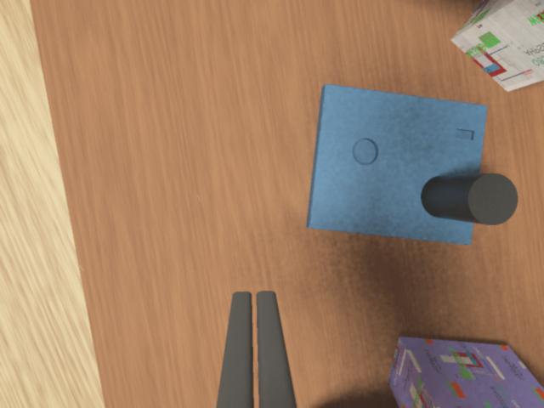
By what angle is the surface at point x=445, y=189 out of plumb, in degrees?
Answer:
0 degrees
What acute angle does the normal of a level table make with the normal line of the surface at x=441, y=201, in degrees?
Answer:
90 degrees
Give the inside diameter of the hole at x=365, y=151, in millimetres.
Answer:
17 millimetres
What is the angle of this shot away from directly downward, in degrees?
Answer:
6 degrees
